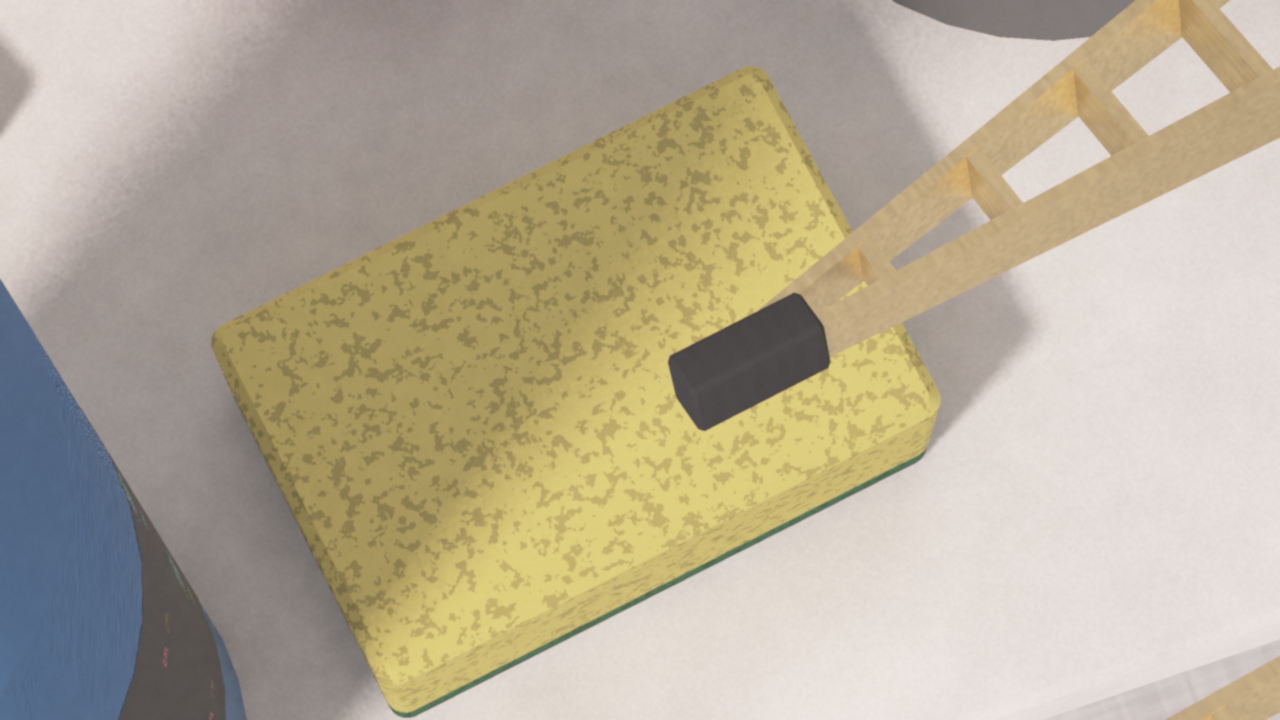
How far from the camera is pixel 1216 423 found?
2.441ft

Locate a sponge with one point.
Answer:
(547, 399)

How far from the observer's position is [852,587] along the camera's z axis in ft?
2.421

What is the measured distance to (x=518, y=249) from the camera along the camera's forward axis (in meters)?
0.709

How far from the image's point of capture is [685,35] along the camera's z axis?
0.760 metres

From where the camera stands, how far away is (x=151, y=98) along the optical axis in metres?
0.758

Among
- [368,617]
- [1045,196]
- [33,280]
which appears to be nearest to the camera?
[1045,196]

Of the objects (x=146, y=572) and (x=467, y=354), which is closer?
(x=146, y=572)

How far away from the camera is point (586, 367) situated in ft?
2.313

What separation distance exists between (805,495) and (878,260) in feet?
0.833

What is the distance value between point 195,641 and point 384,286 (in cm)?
8.3

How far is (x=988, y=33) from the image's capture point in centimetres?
75.9

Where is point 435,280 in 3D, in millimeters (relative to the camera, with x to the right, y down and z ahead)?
(-34, -13, 708)

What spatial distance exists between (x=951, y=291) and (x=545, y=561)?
0.783 ft

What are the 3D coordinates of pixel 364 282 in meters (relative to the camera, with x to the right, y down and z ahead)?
(-0.045, -0.013, 0.708)

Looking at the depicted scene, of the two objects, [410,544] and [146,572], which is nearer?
[146,572]

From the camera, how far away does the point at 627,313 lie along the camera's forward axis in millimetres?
707

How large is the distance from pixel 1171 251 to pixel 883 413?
0.076 meters
